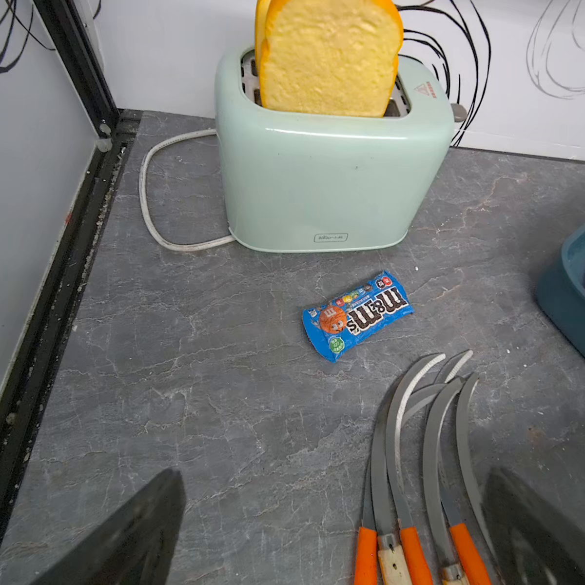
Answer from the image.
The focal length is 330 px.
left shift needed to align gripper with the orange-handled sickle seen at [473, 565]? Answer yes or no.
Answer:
no
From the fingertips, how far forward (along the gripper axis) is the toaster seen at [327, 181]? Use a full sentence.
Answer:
Looking down the gripper's axis, the fingertips are behind the toaster by 25.1 cm.
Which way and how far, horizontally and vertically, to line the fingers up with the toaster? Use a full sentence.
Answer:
You point straight at the toaster after moving 0.5 cm to the left and 3.9 cm up.
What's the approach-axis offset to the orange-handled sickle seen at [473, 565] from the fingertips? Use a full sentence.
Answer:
The gripper's remaining advance to be level with the orange-handled sickle seen at [473, 565] is 8.7 cm.
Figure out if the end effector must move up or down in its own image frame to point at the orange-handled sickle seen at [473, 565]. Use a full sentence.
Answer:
For the fingers to point right at the orange-handled sickle seen at [473, 565], the wrist-cam view says move down.
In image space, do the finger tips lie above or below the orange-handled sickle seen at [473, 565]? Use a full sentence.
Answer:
The finger tips appear above the orange-handled sickle seen at [473, 565] in the picture.
